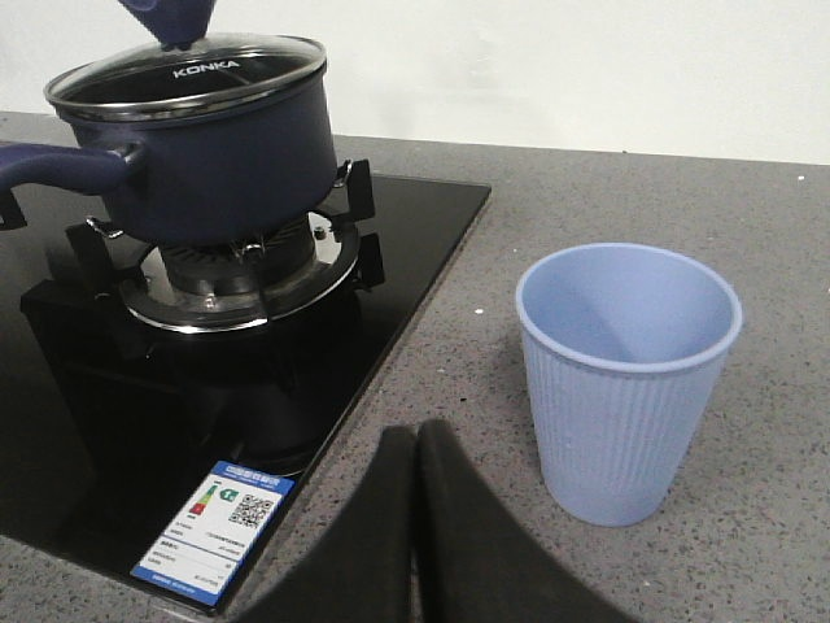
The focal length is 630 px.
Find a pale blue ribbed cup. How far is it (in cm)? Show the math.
Pixel: (632, 325)
Edge pixels: (548, 489), (655, 248)
Span in the image = √((655 - 548)² + (489 - 248)²) = 264 px
Physical span ≈ 11.8 cm
Distance = focal length · physical span / span in the image = 630 · 11.8 / 264 = 28.2 cm
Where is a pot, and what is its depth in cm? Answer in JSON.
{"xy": [202, 135], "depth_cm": 35.4}
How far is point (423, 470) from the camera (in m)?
0.09
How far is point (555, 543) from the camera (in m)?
0.28
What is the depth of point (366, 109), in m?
0.68
